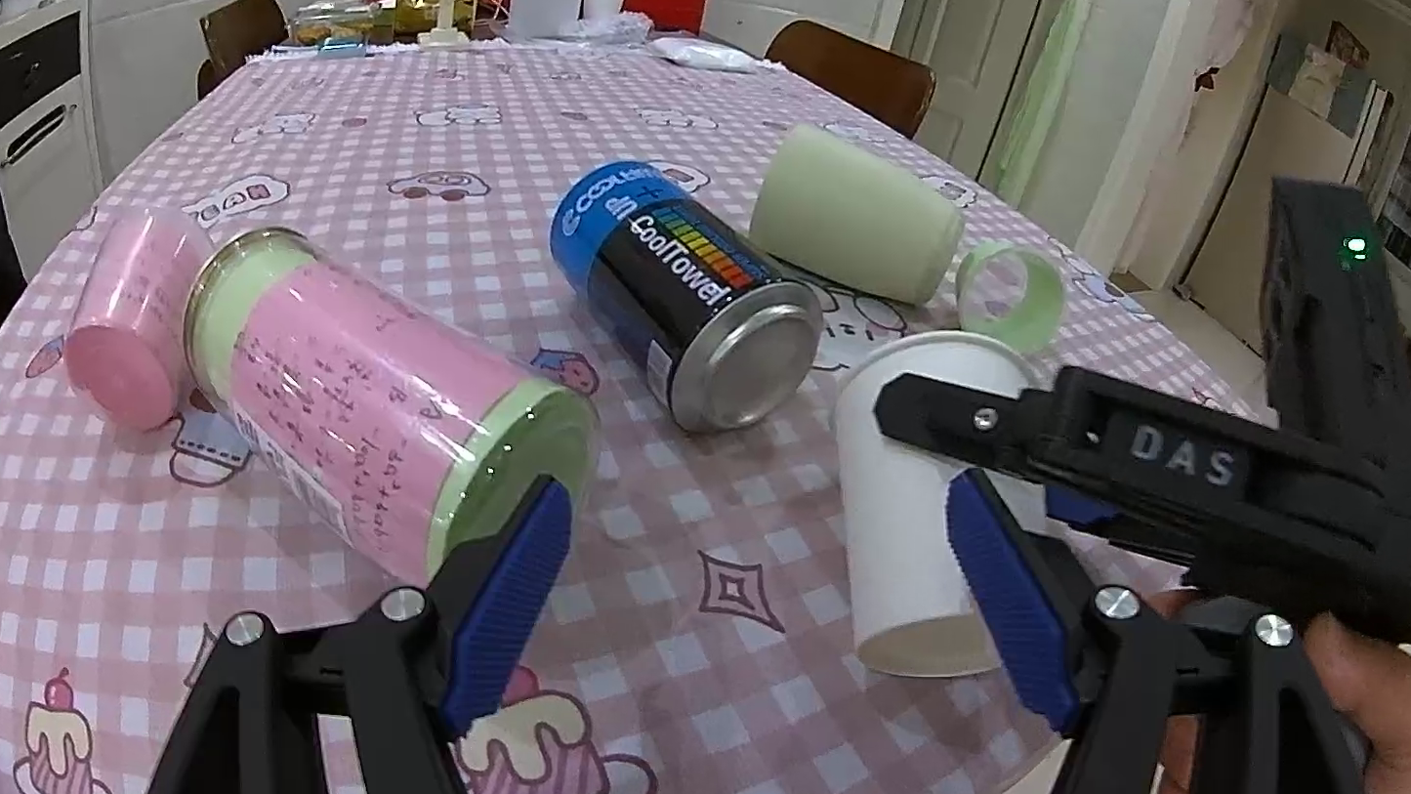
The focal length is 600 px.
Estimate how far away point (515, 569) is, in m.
0.084
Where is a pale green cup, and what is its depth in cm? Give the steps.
Location: (850, 228)
Endpoints: (762, 180), (953, 259)
Size in pixels = sqrt((953 - 762)**2 + (259 - 180)**2) = 207 px
Real size ~ 10.8 cm
Depth = focal length * real size / size in pixels = 600 * 10.8 / 207 = 31.3 cm
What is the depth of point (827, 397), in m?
0.256
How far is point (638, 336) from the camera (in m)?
0.206
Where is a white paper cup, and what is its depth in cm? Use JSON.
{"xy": [898, 501], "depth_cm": 14.7}
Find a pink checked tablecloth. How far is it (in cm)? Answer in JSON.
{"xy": [381, 159], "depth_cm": 35.3}
